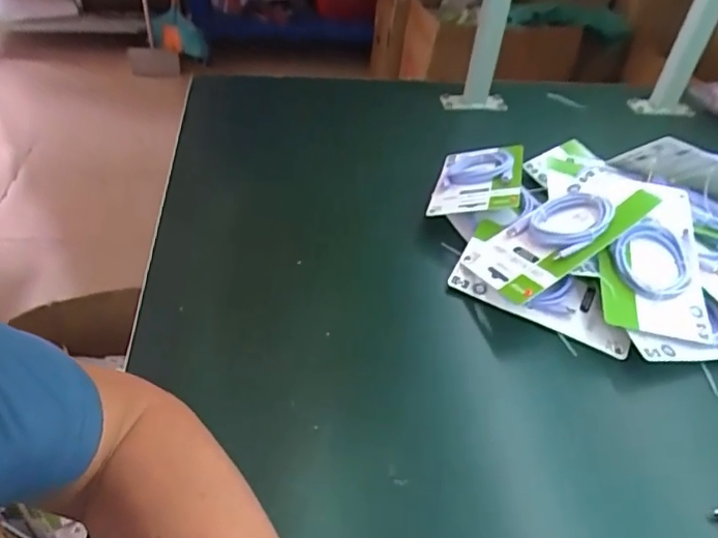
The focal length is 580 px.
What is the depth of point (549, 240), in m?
0.569
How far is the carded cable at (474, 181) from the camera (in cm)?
69.2
